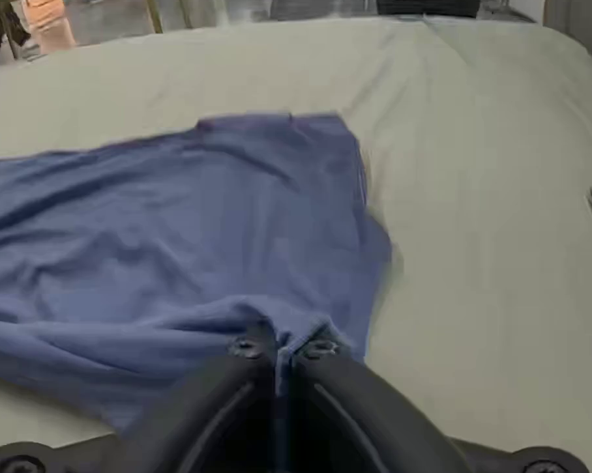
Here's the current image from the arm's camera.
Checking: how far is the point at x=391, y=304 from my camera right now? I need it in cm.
29.5
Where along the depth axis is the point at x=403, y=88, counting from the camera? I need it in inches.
21.8
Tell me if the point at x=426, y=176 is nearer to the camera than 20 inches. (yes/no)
yes
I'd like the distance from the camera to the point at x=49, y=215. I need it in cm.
38.7
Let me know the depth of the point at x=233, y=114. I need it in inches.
19.4
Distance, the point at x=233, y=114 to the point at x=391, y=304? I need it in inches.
13.5
